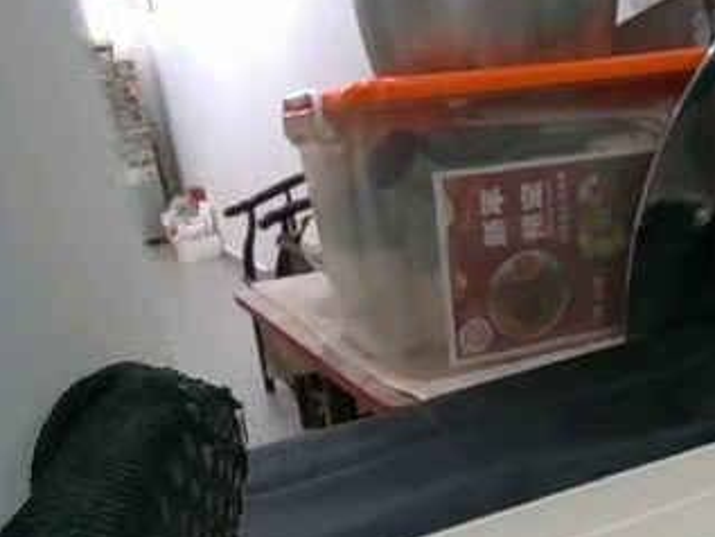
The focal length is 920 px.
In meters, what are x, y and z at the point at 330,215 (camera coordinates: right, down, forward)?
(-0.026, -0.057, 1.015)

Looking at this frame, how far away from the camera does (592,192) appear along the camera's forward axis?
88.2 cm

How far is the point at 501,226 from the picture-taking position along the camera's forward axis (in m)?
0.869

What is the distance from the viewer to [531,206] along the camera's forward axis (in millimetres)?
872

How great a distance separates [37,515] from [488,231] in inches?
32.01

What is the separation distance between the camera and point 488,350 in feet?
2.880

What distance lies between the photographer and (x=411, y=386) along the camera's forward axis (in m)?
0.871

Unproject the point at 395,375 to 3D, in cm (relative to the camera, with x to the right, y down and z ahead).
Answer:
(4.0, 10.7, 90.9)

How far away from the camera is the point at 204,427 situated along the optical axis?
0.281ft

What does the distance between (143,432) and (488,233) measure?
2.629 ft

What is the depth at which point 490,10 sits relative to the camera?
904 millimetres

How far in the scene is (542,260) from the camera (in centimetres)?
87.8

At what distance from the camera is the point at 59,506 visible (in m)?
0.070

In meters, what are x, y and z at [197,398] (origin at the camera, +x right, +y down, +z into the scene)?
(-0.015, 0.012, 0.087)
